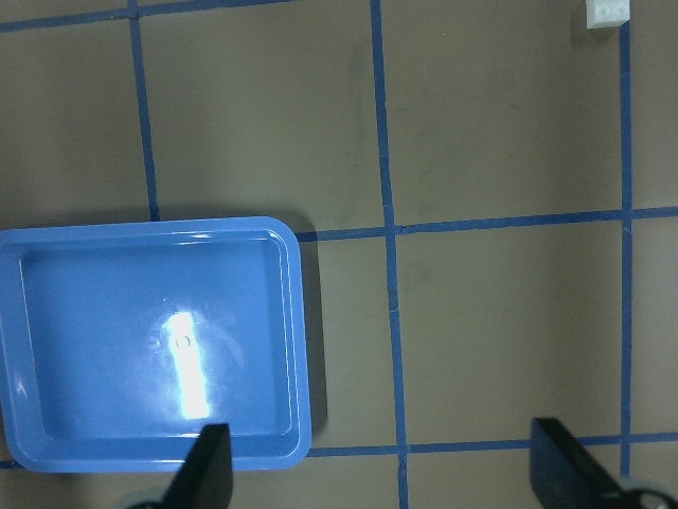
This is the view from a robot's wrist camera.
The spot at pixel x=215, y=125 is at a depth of 0.505 meters.
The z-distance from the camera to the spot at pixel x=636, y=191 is 0.491 meters.
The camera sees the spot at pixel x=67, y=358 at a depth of 0.545 meters.
